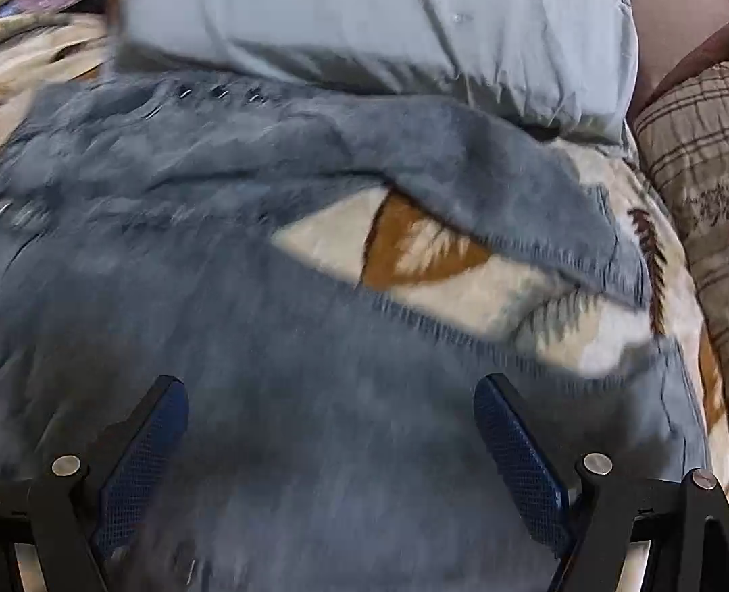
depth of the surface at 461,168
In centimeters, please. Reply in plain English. Its depth is about 27.9 cm.
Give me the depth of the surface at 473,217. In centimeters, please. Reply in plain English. The depth is 27.7 cm.
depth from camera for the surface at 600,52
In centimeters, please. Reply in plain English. The depth is 32.6 cm.
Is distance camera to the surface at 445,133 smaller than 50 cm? yes
